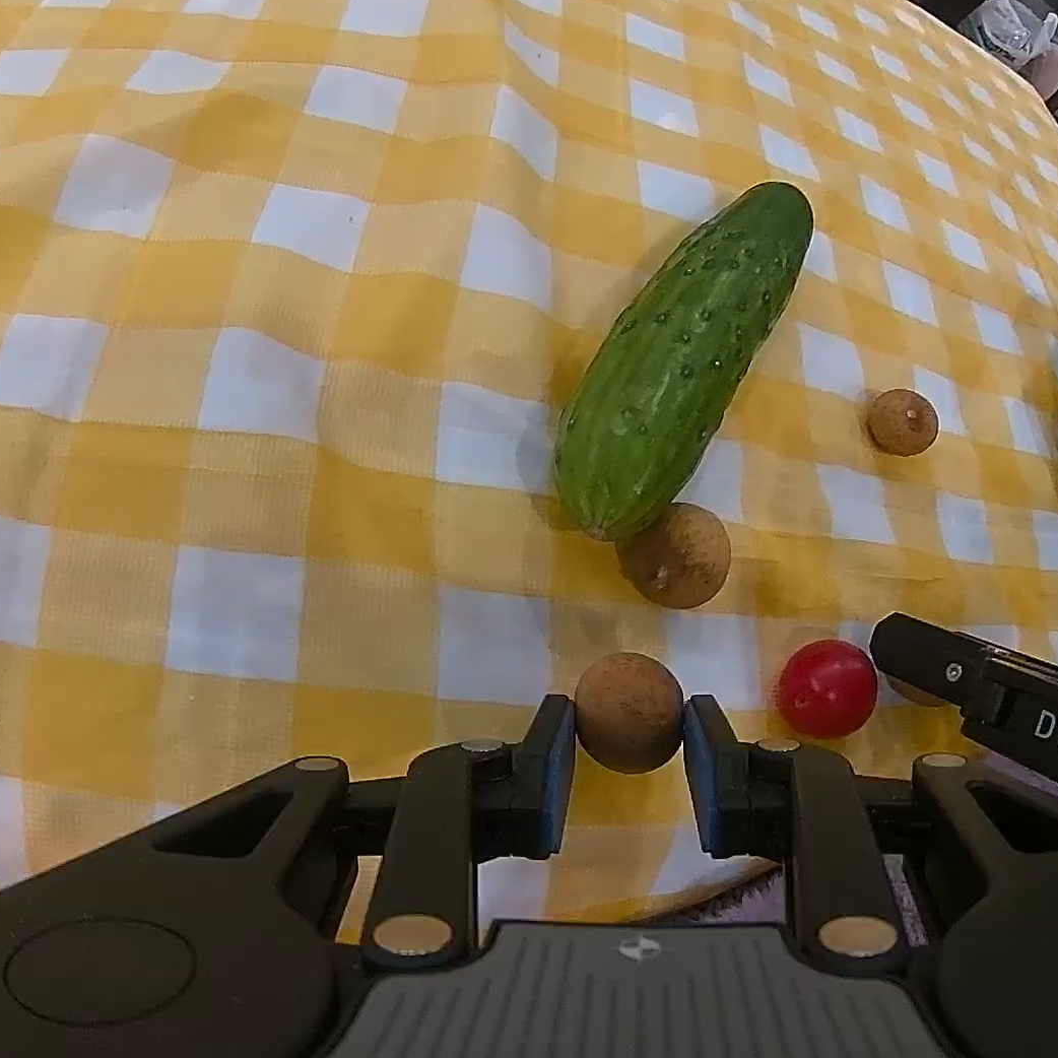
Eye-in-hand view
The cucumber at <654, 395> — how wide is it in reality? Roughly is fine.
4 centimetres
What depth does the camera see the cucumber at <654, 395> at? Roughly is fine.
18 centimetres
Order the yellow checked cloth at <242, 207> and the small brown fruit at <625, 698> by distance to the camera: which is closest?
the small brown fruit
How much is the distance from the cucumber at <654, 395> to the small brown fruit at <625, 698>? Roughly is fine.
8 centimetres
